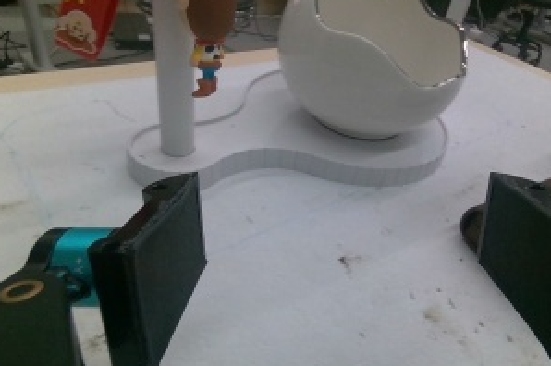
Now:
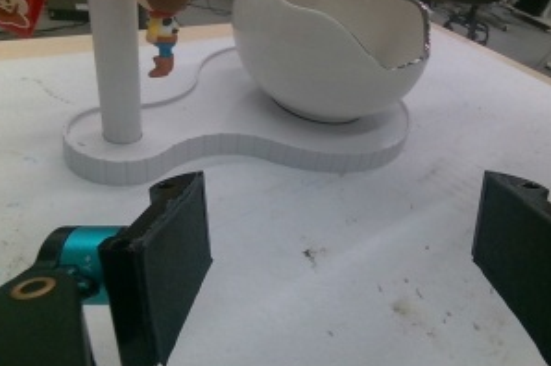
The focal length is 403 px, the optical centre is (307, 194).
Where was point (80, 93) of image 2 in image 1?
[142, 112]
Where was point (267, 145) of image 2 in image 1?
[307, 159]
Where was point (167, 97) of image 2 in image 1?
[217, 115]
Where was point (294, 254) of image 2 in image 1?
[330, 260]
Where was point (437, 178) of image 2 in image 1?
[475, 193]
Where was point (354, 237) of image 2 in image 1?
[388, 247]
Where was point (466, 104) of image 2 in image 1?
[509, 122]
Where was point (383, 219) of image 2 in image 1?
[418, 231]
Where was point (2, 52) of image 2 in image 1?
[79, 78]
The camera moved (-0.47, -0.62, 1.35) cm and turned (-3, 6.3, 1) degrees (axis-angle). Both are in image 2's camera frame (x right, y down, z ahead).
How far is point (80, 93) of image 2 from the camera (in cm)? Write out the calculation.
In image 1: (142, 112)
Lens distortion: small
With the camera's turn undone = (142, 112) rotated by (3, -6.3, -1) degrees = (83, 88)
Disparity in y = 88 - 93 = -5 px, too small to triangulate
Estimated depth ~ 26.8 cm
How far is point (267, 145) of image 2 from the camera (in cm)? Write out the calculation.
In image 1: (307, 159)
Lens distortion: small
With the camera's turn undone = (307, 159) rotated by (3, -6.3, -1) degrees = (262, 138)
Disparity in y = 138 - 145 = -7 px, too small to triangulate
Estimated depth ~ 25.6 cm
